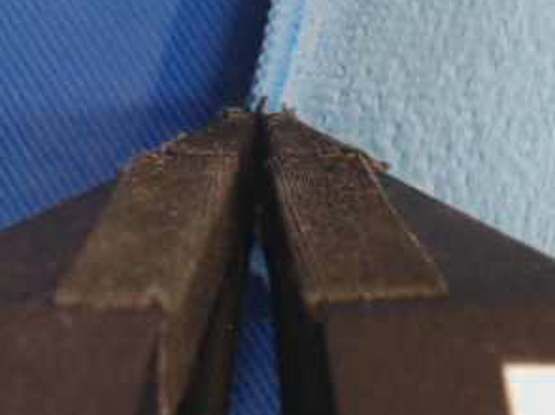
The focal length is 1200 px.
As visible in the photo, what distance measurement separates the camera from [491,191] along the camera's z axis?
0.168 m

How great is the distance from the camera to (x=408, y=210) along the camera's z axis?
0.352ft

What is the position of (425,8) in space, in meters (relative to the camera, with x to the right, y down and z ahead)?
(0.021, -0.029, 0.173)

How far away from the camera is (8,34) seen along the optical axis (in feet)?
0.536

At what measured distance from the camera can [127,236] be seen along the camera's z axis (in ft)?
0.322

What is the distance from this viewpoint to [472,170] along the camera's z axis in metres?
0.168

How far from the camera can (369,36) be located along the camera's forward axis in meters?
0.172

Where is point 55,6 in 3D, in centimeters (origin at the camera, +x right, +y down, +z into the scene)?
(-3.1, -2.8, 16.4)

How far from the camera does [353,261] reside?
9.3cm

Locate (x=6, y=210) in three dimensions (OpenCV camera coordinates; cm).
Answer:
(-3.6, 0.0, 15.7)

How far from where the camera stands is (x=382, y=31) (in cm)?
17.2

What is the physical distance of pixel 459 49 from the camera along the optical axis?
17.1 centimetres
